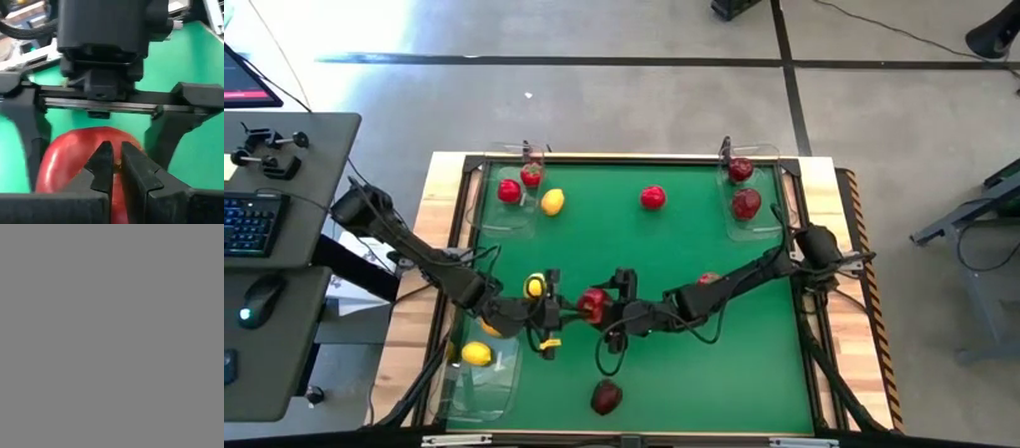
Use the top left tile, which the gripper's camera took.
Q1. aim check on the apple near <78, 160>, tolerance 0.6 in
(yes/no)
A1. no

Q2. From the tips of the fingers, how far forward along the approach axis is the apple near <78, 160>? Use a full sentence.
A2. The forward distance from the fingertips along the tool axis to the apple near <78, 160> is 1.3 cm.

